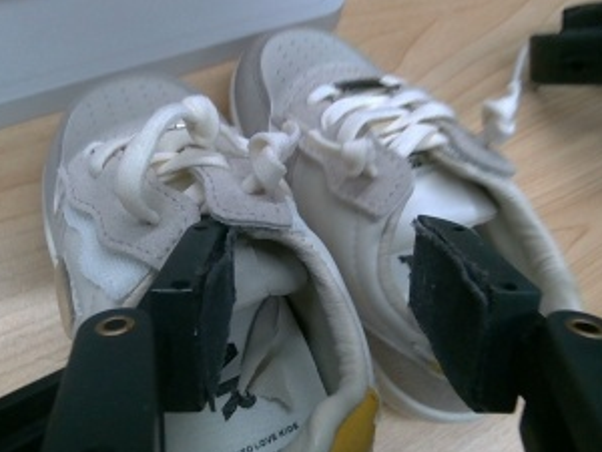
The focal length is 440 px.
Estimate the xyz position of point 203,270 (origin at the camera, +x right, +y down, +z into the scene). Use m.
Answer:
(-0.017, 0.008, 0.075)

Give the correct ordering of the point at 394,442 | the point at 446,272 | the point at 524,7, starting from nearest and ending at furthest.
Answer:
the point at 446,272
the point at 394,442
the point at 524,7

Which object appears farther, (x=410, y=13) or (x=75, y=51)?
(x=410, y=13)

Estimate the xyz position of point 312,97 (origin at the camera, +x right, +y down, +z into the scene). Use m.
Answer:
(0.003, -0.041, 0.140)

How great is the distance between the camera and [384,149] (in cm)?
11.9

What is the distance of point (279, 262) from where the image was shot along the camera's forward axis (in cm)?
10.1

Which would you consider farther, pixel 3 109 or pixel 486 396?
pixel 3 109

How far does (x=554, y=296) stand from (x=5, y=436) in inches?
4.46

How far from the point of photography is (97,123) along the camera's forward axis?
138 mm

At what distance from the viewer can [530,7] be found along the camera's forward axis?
0.875ft

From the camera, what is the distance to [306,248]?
3.78 inches

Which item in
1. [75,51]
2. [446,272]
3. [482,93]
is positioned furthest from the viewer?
[482,93]

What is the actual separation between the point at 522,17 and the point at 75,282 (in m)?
0.281

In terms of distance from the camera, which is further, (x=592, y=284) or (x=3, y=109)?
(x=592, y=284)

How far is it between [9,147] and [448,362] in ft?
0.587

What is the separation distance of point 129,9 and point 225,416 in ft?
0.604

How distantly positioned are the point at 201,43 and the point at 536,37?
162mm

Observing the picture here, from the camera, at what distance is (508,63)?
0.792ft

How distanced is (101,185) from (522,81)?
22.4 cm

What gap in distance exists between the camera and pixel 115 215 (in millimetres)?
97

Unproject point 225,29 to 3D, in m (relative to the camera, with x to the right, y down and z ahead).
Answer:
(-0.036, -0.093, 0.204)

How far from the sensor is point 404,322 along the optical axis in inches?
3.98

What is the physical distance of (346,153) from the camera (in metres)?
0.116
